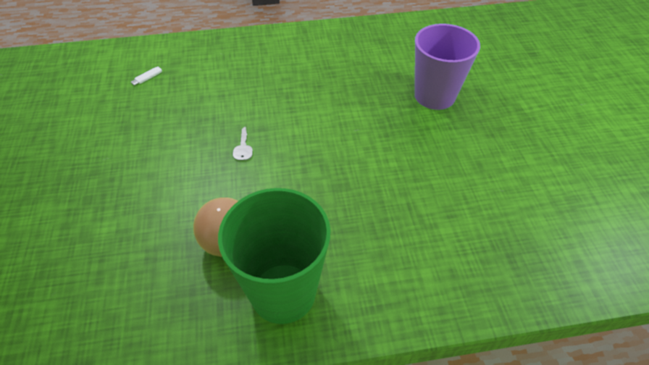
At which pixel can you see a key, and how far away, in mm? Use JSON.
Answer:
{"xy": [243, 149], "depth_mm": 561}

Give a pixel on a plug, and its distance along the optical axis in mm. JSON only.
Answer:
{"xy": [146, 76], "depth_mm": 642}

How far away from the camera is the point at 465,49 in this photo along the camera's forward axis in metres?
0.586

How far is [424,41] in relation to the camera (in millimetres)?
589

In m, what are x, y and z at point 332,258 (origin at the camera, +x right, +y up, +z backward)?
(0.008, -0.075, -0.473)

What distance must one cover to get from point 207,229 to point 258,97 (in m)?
0.244

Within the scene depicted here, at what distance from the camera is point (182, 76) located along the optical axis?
0.650 metres

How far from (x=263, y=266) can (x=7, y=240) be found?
0.267m

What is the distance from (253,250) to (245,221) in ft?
0.128

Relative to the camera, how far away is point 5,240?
485 mm

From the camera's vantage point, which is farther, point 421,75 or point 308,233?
point 421,75

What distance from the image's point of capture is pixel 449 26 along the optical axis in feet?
1.914

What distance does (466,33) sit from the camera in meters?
0.578

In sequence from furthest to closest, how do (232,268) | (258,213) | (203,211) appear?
(203,211) → (258,213) → (232,268)

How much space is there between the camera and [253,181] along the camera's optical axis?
0.535m

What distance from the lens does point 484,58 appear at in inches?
26.63

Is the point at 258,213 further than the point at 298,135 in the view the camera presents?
No

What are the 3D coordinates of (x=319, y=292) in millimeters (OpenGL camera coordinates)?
(-5, -103, -450)

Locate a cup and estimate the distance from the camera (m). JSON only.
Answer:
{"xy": [276, 250], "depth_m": 0.447}

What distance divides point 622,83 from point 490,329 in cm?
42.3
